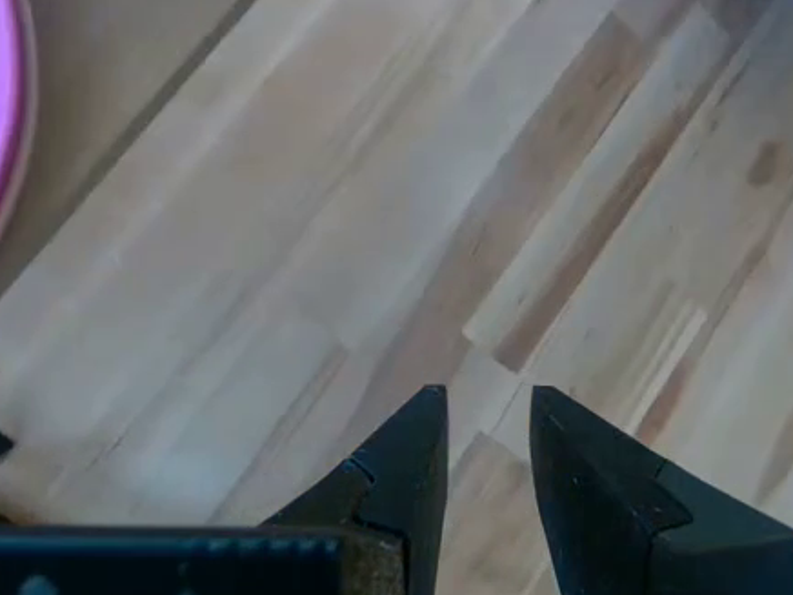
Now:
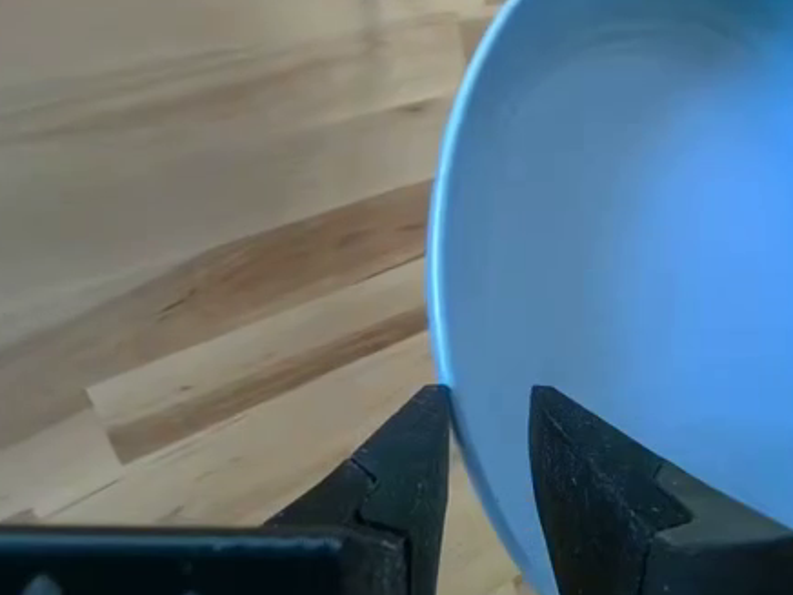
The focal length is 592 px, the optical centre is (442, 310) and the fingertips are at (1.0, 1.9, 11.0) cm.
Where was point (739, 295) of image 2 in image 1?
out of view
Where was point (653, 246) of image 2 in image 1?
out of view
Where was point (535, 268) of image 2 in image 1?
out of view
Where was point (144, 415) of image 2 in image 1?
[508, 331]
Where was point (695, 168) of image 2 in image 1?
out of view
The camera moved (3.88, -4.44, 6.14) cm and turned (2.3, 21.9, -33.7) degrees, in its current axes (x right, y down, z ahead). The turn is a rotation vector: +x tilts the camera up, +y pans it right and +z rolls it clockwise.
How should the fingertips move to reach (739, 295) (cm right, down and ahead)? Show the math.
Match in image 1: out of view, so can't triangulate
Depth by eye ≈ 16.7 cm
Right of the camera = (x − centre x) × depth / focal length = (739 − 442) × 16.7 / 592 = 8.4 cm
Down from the camera = (y − centre y) × depth / focal length = (295 − 310) × 16.7 / 592 = -0.4 cm
Offset = (right, down, depth) − fingertips = (8.4, -0.4, 16.7) − (1.0, 1.9, 11.0) = (7.4, -2.3, 5.7) cm
Between the fingers? no
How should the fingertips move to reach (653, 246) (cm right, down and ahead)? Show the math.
Match in image 1: out of view, so can't triangulate
Depth by eye ≈ 15.4 cm
Right of the camera = (x − centre x) × depth / focal length = (653 − 442) × 15.4 / 592 = 5.5 cm
Down from the camera = (y − centre y) × depth / focal length = (246 − 310) × 15.4 / 592 = -1.7 cm
Offset = (right, down, depth) − fingertips = (5.5, -1.7, 15.4) − (1.0, 1.9, 11.0) = (4.5, -3.6, 4.4) cm
Between the fingers? no
